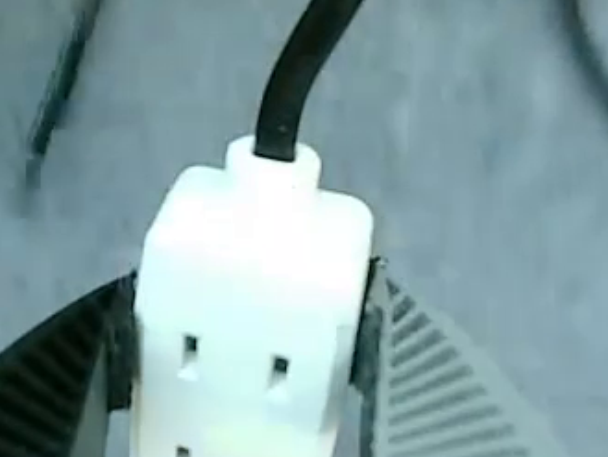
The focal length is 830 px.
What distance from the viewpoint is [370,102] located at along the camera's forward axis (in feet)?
0.63

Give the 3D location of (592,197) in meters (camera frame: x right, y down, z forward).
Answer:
(0.064, -0.007, 0.198)

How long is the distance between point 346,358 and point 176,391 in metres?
0.03

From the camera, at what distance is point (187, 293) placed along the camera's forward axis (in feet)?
0.40

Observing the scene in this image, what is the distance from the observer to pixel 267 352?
0.12m

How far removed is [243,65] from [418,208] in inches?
2.08

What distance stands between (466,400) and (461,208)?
0.10m

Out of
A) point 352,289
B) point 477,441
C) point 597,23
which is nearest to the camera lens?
point 477,441

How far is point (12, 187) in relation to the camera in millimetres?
203

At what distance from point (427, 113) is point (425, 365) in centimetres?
9.4

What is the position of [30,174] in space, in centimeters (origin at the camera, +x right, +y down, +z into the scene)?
(-6.8, -1.3, 20.2)

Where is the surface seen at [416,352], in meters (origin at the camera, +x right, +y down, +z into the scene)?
(0.015, 0.016, 0.115)

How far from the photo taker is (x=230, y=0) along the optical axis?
0.616 feet

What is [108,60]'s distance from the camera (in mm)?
193

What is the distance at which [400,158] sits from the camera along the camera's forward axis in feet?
0.65

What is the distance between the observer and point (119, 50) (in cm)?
19.2

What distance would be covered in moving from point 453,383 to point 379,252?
97 millimetres

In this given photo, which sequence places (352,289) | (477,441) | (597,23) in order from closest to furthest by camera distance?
(477,441), (352,289), (597,23)

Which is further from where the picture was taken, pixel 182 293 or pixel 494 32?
pixel 494 32

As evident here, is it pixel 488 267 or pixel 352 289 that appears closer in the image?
pixel 352 289

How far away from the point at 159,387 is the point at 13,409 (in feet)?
0.11

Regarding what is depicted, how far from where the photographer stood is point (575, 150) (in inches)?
7.67

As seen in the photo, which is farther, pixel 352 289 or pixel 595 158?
pixel 595 158
